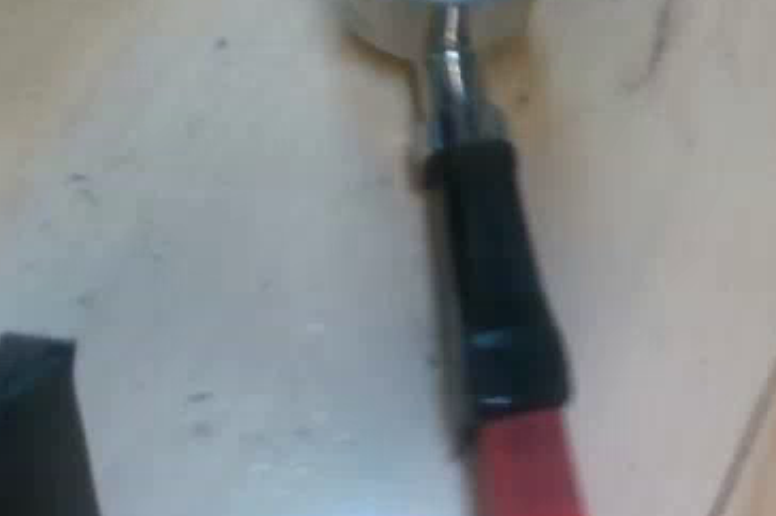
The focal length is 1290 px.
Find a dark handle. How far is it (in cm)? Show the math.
Pixel: (516, 374)
Endpoints: (475, 144), (522, 410)
Apparent size = sqrt((522 - 475)^2 + (410 - 144)^2) = 270 px
Real size ≈ 6.9 cm
Depth = focal length * real size / apparent size = 1290 * 6.9 / 270 = 33.0 cm
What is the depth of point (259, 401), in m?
0.316
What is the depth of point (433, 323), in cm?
33.2
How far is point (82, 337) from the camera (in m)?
0.315
